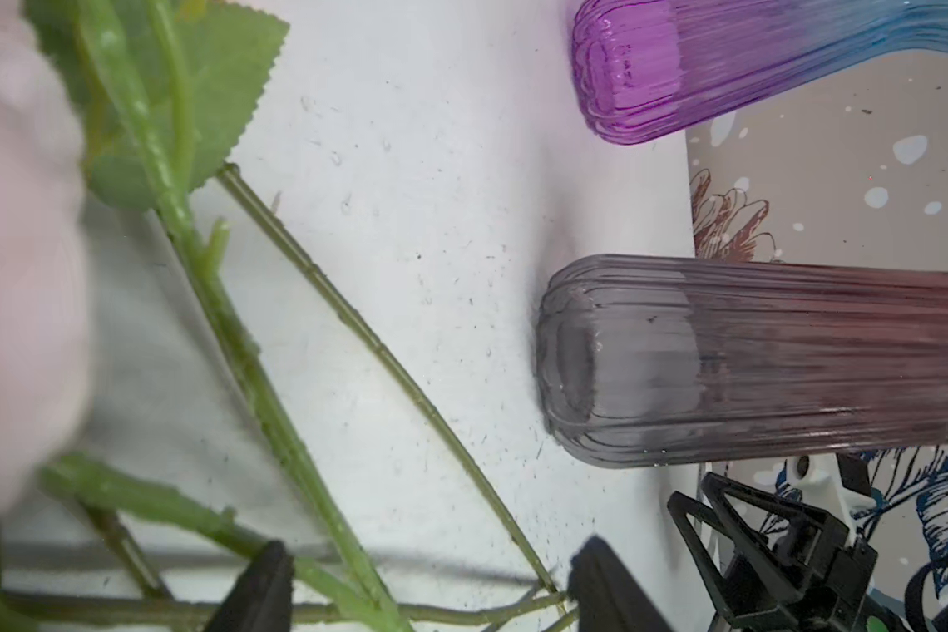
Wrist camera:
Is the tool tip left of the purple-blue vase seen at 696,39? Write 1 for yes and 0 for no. 1
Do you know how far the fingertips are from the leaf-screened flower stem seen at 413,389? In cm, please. 10.1 cm
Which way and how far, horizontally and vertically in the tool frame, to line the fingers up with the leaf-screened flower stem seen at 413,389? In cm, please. 0.4 cm to the left, 4.2 cm down
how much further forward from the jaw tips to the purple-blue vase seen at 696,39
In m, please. 0.293 m
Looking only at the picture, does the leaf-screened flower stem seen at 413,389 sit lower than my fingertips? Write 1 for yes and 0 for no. 0
